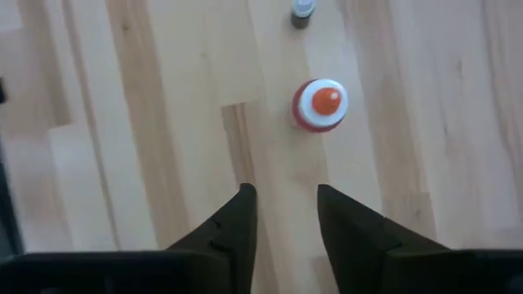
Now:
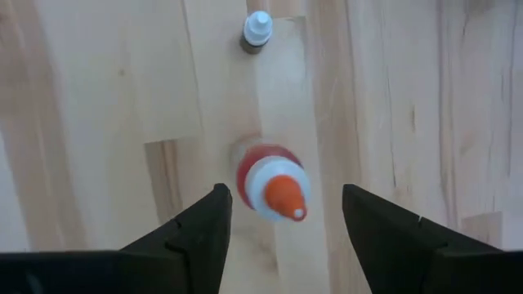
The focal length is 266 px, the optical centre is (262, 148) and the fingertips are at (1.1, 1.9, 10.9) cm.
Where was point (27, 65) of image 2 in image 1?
[142, 58]
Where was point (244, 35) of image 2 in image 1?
[293, 10]
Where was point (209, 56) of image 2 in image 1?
[267, 34]
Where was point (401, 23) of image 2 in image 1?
out of view
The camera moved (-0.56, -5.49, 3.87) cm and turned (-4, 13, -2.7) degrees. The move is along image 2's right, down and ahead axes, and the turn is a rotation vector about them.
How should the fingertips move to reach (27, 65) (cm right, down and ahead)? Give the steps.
Match in image 1: (142, 58)
Lens distortion: small
With the camera's turn undone = (142, 58) rotated by (4, -13, 2.7) degrees = (60, 13)
Disparity in y = 13 - 65 = -52 px
Pixels from centre = 13 - 148 = -135 px
Depth = (focal length * move down - pixels from centre * move ahead) / disparity = (266 * (-5.49) - (-135) * 3.87) / (-52) = (-1460.34 - (-522.45)) / (-52) = -937.89 / (-52) = 18.0 cm
Right of the camera: about -16.1 cm
Down from the camera: about -5.7 cm
Offset = (right, down, depth) - fingertips = (-16.1, -5.7, 18.0) - (1.1, 1.9, 10.9) = (-17.2, -7.6, 7.1) cm
Between the fingers? no
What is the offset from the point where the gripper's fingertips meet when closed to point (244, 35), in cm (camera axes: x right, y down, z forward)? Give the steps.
Match in image 1: (293, 10)
Lens distortion: small
With the camera's turn undone = (293, 10) rotated by (4, -13, 2.7) degrees = (240, -14)
Disparity in y = -14 - 35 = -49 px
Pixels from centre = -14 - 148 = -162 px
Depth = (focal length * move down - pixels from centre * move ahead) / disparity = (266 * (-5.49) - (-162) * 3.87) / (-49) = (-1460.34 - (-626.94)) / (-49) = -833.4 / (-49) = 17.0 cm
Right of the camera = (x - centre x) * depth / focal length = (244 - 262) * 17.0 / 266 = -1.2 cm
Down from the camera = (y - centre y) * depth / focal length = (35 - 148) * 17.0 / 266 = -7.2 cm
Offset = (right, down, depth) - fingertips = (-1.2, -7.2, 17.0) - (1.1, 1.9, 10.9) = (-2.3, -9.1, 6.1) cm
Between the fingers? no
